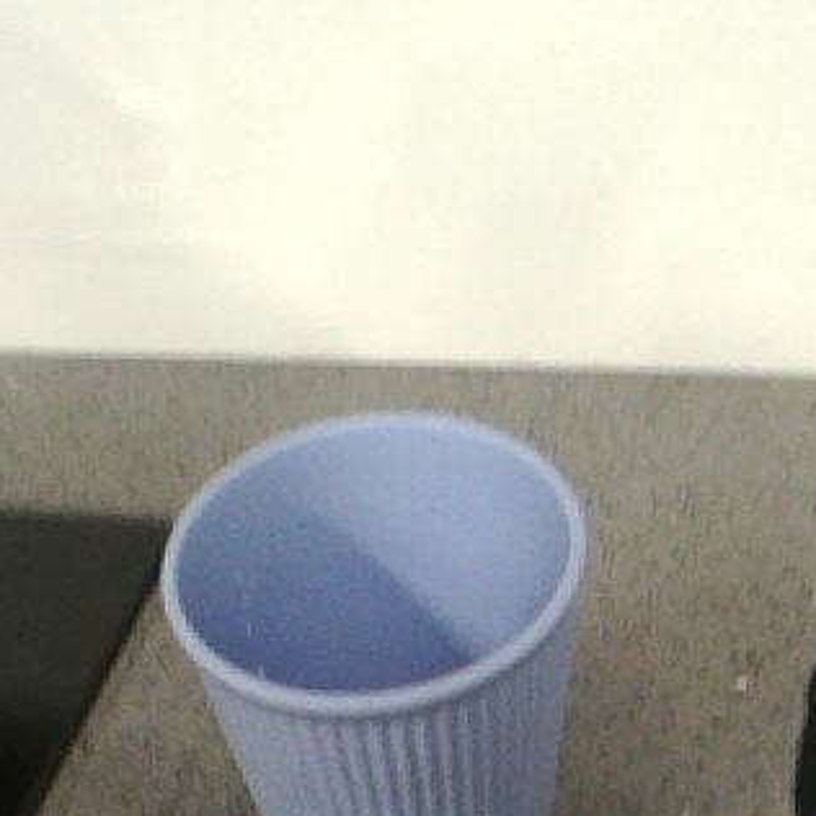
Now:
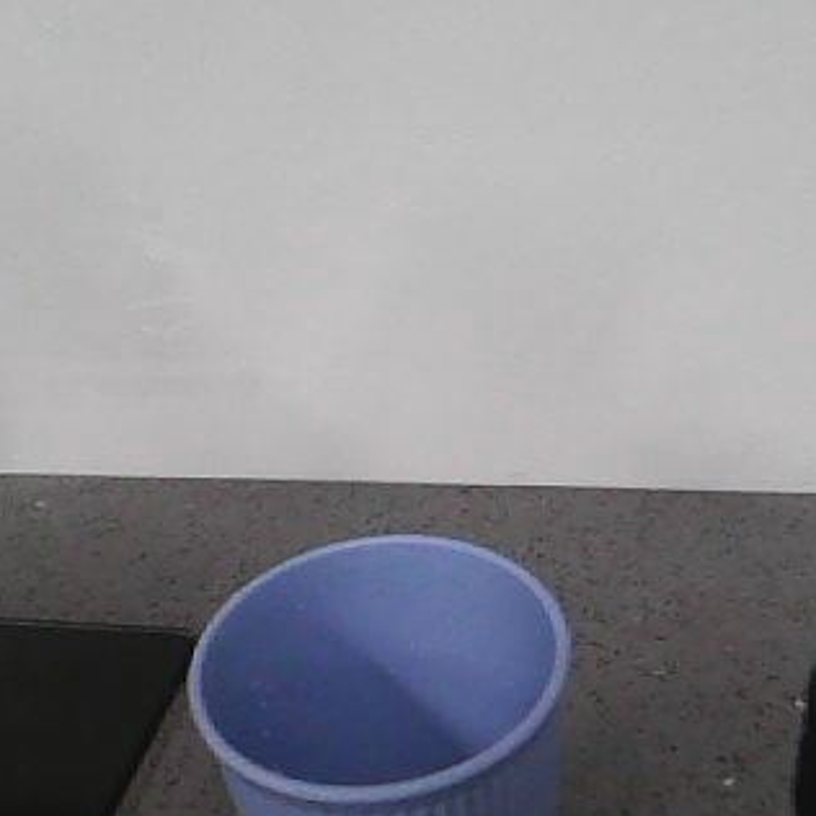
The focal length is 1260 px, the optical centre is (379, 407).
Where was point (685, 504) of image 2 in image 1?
[697, 388]
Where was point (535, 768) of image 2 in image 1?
[546, 677]
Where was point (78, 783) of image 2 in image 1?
[50, 679]
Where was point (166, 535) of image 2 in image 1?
[144, 417]
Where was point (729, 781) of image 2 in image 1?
[742, 682]
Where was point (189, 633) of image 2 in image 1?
[167, 521]
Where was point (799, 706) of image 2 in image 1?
out of view
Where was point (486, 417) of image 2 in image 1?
[486, 293]
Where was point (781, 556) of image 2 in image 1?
[799, 443]
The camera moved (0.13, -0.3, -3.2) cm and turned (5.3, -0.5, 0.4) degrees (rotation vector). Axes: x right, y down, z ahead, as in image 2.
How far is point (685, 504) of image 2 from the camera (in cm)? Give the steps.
In image 1: (697, 388)
Lens distortion: small
With the camera's turn undone = (697, 388) rotated by (-5.3, 0.5, -0.4) degrees = (710, 503)
Disparity in x = 710 − 685 = 25 px
Pixels from centre = 710 − 379 = 331 px
Depth = (focal length × move right − pixels from centre × move ahead) / disparity = (1260 × 0.13 − 331 × (-3.2)) / 25 = (163.8 − (-1059.2)) / 25 = 1223 / 25 = 48.9 cm
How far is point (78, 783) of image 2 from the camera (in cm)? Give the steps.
In image 1: (50, 679)
Lens distortion: small
With the camera's turn undone = (50, 679) rotated by (-5.3, 0.5, -0.4) degrees = (56, 805)
Disparity in x = 56 − 78 = -22 px
Pixels from centre = 56 − 379 = -323 px
Depth = (focal length × move right − pixels from centre × move ahead) / disparity = (1260 × 0.13 − (-323) × (-3.2)) / (-22) = (163.8 − 1033.6) / (-22) = -869.8 / (-22) = 39.5 cm
